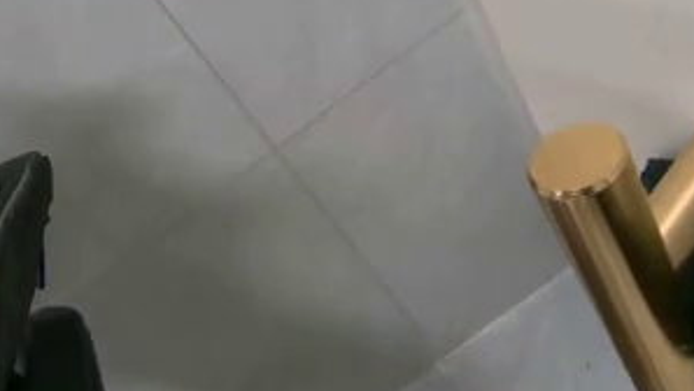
Tell me which of pixel (x=61, y=47) and pixel (x=387, y=301) is more distant from the lens. pixel (x=387, y=301)
What's the depth of pixel (x=338, y=317) in this frame? Roughly is fine. approximately 802 millimetres
Under 300 millimetres from the camera, pixel (x=390, y=340)? True or false? false
Determine whether pixel (x=168, y=82) is located at a distance greater than 300 millimetres from the camera. True or false? true
Could you estimate how far pixel (x=143, y=336) is from the camera? Roughly is fine. approximately 745 millimetres
What depth would a depth sensor at the camera report for pixel (x=511, y=296)? Roughly is fine. approximately 858 millimetres
I want to know how far pixel (x=387, y=301) is from pixel (x=168, y=82). Roughly is fine. approximately 344 millimetres
